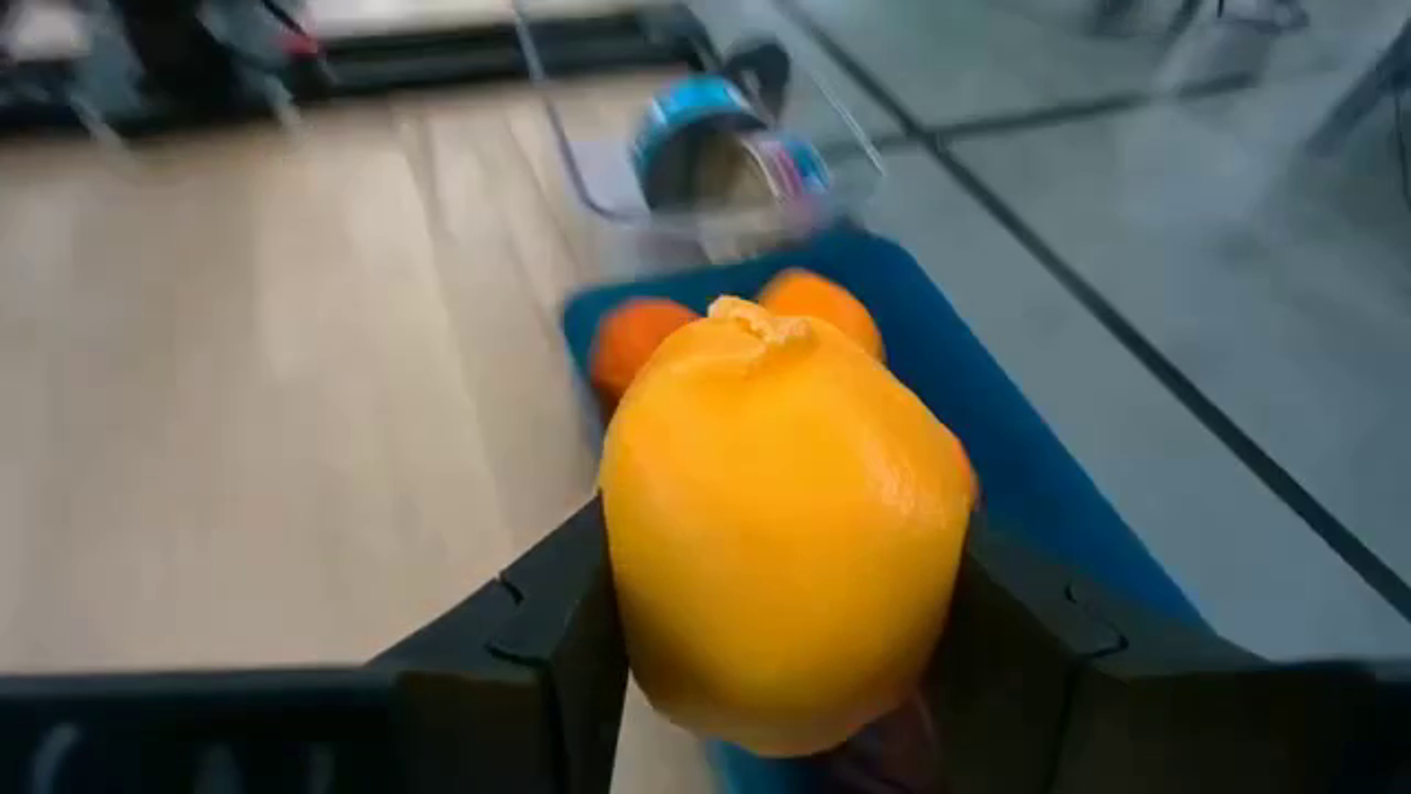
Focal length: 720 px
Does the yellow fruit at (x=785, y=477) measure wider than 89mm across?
No.
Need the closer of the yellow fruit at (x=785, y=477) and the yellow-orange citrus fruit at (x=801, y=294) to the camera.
yellow fruit
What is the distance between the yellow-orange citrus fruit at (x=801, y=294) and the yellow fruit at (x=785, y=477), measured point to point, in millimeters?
266
